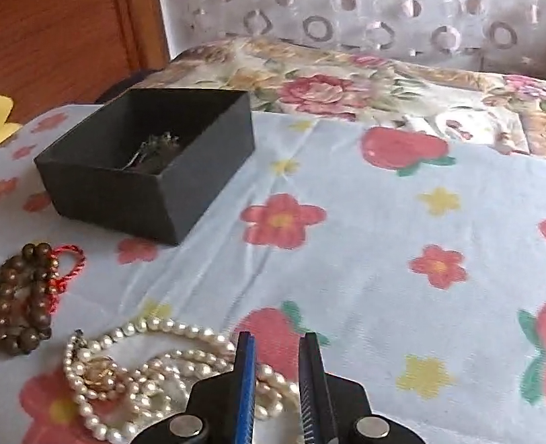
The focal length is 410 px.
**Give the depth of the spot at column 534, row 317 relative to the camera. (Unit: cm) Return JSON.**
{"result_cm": 19.7}

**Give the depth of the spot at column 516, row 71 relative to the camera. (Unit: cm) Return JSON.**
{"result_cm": 169.7}

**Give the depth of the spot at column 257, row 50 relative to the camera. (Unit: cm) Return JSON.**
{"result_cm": 135.1}

